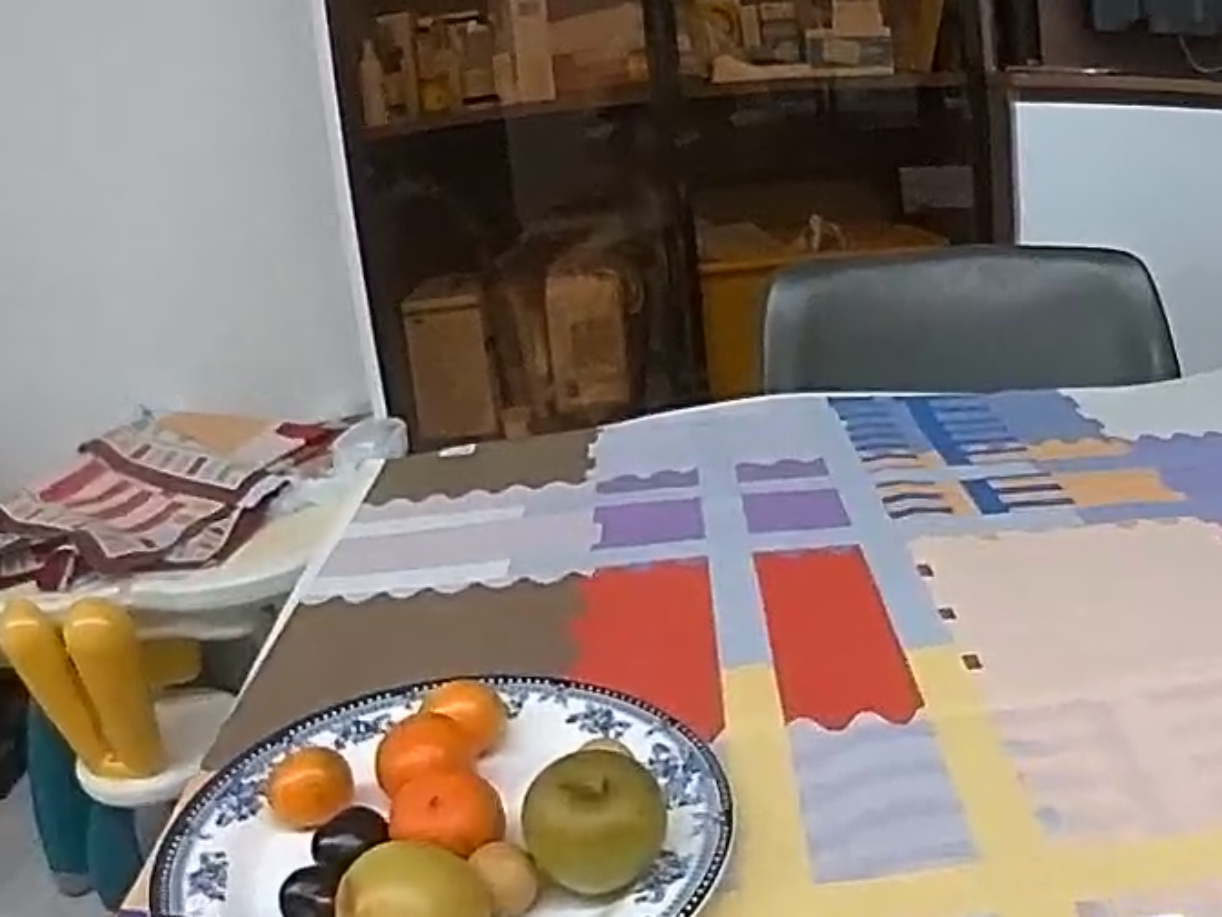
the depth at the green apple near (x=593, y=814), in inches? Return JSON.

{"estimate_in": 13.8}

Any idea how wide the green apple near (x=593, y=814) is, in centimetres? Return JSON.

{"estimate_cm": 4.7}

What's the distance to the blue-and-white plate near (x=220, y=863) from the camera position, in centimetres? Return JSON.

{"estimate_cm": 39.0}

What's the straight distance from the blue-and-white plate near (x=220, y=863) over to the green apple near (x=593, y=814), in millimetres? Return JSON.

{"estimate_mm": 152}

